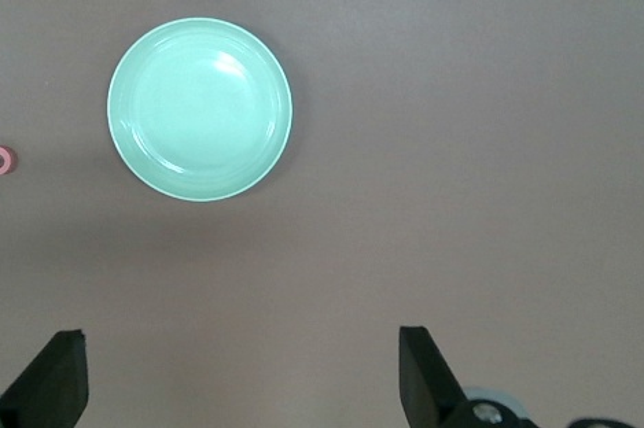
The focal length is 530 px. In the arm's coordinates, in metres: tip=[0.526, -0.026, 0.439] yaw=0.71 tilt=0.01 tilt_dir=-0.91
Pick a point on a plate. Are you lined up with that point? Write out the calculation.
Plate: at (199, 104)
Where the gripper would land: (264, 150)
Offset right in the image: about -0.071 m
Offset up in the image: about 0.051 m
Image right, in the arm's axes = (cos(yaw), sin(yaw)) = (cos(0.71), sin(0.71)) = (0.758, 0.652)
Image up, in the arm's axes = (-sin(yaw), cos(yaw)) = (-0.652, 0.758)
Move = offset right * image right + offset up * image up = -0.071 * (0.758, 0.652) + 0.051 * (-0.652, 0.758) = (-0.087, -0.008) m
New position = tip + move = (0.526, -0.026) + (-0.087, -0.008) = (0.439, -0.034) m
Distance to move = sqrt((-0.087)^2 + (-0.008)^2) = 0.087 m
Lined up (within 0.02 m)? 0.087 >= 0.02, so no
